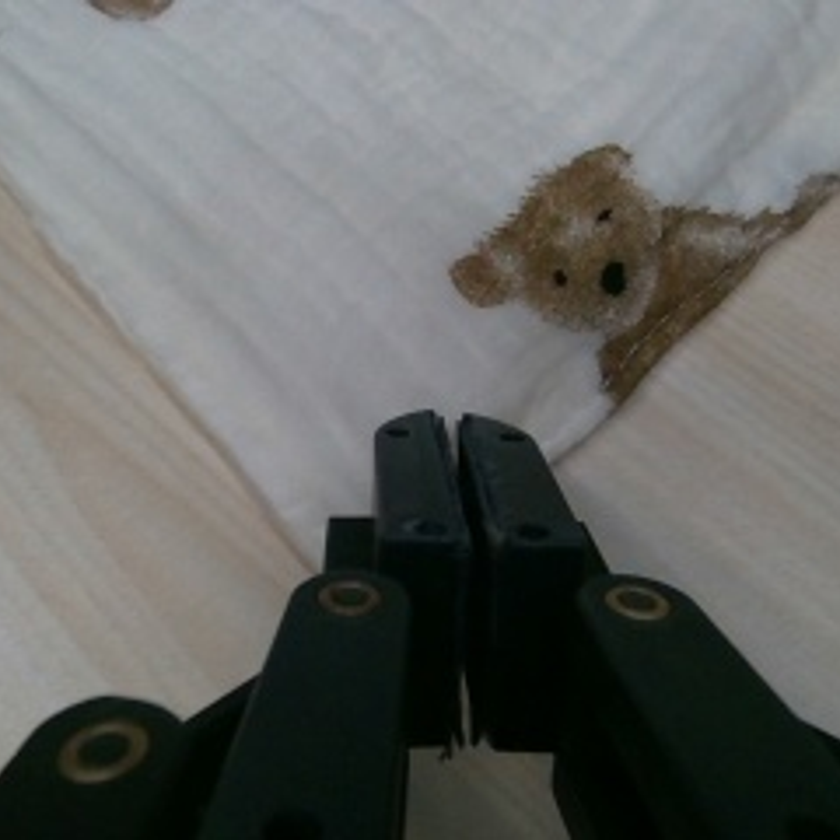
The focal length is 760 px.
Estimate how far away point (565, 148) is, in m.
0.139
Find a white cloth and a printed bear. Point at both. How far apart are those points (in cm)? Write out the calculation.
White cloth: pixel (260, 155), depth ~ 14.2 cm
Printed bear: pixel (621, 264), depth ~ 13.0 cm
Difference across the image ~ 6.7 cm
Depth difference = 14.2 - 13.0 = 1.2 cm
Straight-line distance = sqrt(difference across the image**2 + depth difference**2) = sqrt(6.7**2 + 1.2**2) = 6.8 cm
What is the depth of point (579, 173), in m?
0.137
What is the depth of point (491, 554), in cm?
7.2
